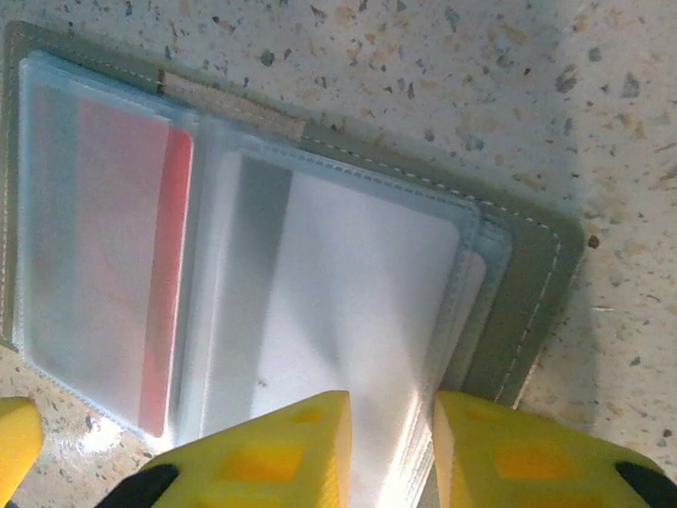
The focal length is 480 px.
- does the gripper need to shift left to line up with the reddish-pink credit card located at x=129, y=272
Write 1 for yes and 0 for no.
- 1
- Quick one: in the hand's frame, is the whitish credit card located at x=346, y=295 up or down from the tool line, and how far?
- 1.9 centimetres up
- Quick check: fingertips to the reddish-pink credit card located at x=129, y=272, along the approach axis, how far?
- 3.5 centimetres
- Forward gap along the tool axis between gripper tips and the whitish credit card located at x=346, y=295?
- 1.3 centimetres
- How should the TCP move vertically in its camera image, up or down, to point straight at the reddish-pink credit card located at x=129, y=272?
- up
